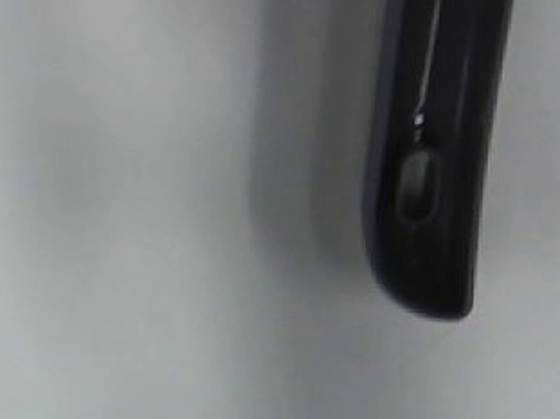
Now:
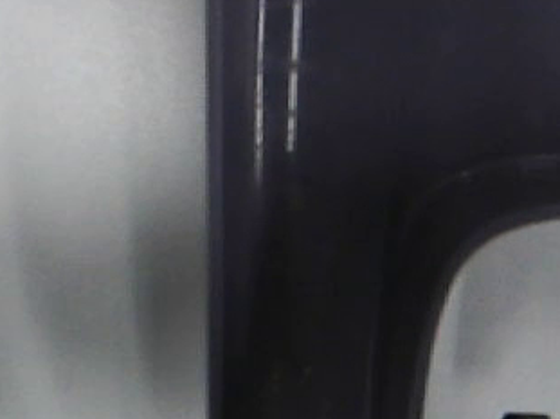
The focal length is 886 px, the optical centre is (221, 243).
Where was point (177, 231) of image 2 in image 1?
out of view
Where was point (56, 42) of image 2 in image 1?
out of view
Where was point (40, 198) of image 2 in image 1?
out of view
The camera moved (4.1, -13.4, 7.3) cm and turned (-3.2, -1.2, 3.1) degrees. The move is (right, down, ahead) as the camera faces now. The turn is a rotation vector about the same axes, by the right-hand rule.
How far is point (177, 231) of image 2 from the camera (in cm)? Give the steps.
In image 1: out of view, so can't triangulate
Depth ≈ 15.6 cm
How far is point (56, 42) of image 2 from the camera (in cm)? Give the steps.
In image 1: out of view, so can't triangulate
Depth ≈ 14.7 cm
